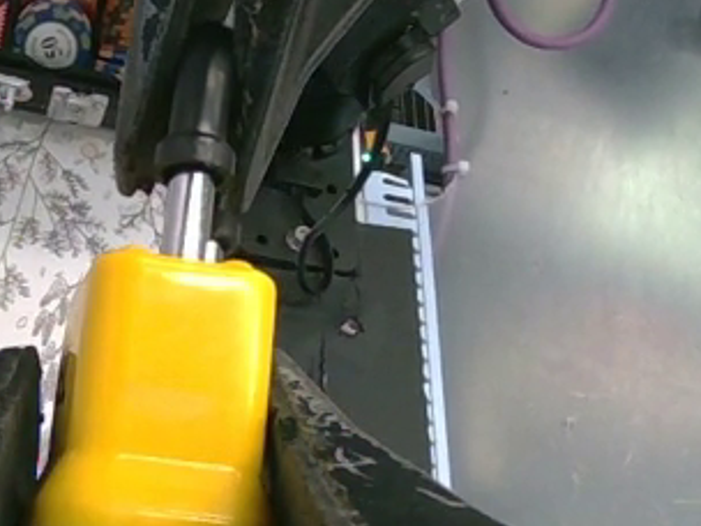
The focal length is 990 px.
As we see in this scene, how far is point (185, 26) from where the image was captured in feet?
0.437

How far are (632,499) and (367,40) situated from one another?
0.937 feet

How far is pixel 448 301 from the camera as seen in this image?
0.568 m

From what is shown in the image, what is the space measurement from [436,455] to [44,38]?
0.962 ft

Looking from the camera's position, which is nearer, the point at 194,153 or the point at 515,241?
the point at 194,153

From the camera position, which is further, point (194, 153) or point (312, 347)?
point (312, 347)

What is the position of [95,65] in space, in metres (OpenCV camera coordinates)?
(-0.134, -0.104, 0.508)

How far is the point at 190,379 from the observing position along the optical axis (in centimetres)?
11.0

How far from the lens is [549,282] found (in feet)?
1.988

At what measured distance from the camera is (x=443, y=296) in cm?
56.8

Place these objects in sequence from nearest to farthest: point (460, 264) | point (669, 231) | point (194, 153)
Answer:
point (194, 153) → point (460, 264) → point (669, 231)

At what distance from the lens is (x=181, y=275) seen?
0.375ft

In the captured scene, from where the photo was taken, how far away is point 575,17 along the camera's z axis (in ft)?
2.389

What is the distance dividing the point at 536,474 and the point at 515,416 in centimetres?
3.1

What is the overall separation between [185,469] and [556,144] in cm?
58.2

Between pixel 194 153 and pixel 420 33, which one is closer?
pixel 194 153

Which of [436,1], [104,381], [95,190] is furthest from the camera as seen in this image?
[95,190]

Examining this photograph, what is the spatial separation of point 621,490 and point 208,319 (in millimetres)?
487

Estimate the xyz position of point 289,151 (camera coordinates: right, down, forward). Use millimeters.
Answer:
(-35, -62, 550)

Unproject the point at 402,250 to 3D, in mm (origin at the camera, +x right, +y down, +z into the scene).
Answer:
(26, -7, 567)

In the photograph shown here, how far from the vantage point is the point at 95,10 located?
1.686 feet

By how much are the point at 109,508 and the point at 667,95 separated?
0.687 metres

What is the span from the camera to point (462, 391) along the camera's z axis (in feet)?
1.788
